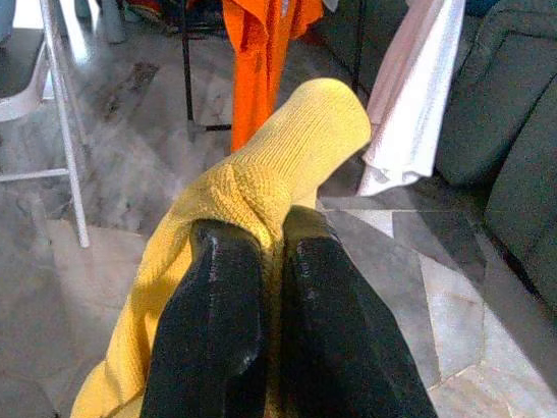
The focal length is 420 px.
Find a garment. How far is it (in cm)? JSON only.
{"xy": [408, 98], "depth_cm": 74.0}
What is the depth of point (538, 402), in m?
0.792
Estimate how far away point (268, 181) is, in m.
0.080
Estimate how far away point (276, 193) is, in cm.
7.9
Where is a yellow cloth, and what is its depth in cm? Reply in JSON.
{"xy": [249, 191], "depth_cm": 7.8}
